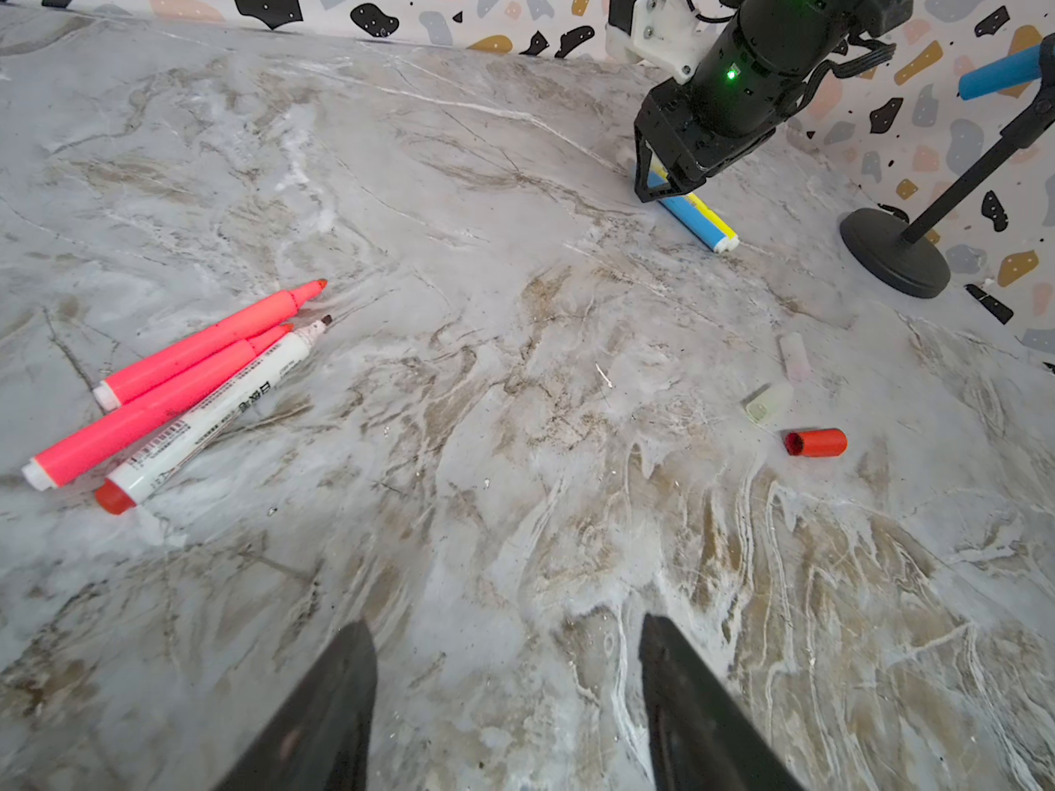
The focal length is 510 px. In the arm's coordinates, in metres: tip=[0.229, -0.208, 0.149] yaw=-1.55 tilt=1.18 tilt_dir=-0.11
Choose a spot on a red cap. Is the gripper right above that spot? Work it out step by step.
Red cap: at (113, 498)
Going straight down, the gripper lands at: (411, 729)
Error right in the image ≈ -0.130 m
Error up in the image ≈ 0.068 m
Image right, in the arm's axes = (cos(yaw), sin(yaw)) = (cos(-1.55), sin(-1.55)) = (0.021, -1.000)
Image up, in the arm's axes = (-sin(yaw), cos(yaw)) = (1.000, 0.021)
Move = error right × image right + error up × image up = -0.130 × (0.021, -1.000) + 0.068 × (1.000, 0.021) = (0.065, 0.131) m
Target = tip + move = (0.229, -0.208) + (0.065, 0.131) = (0.294, -0.077) m
Distance to move = √(0.065² + 0.131²) = 0.146 m
Lined up (within 0.02 m)? 0.146 ≥ 0.02, so no
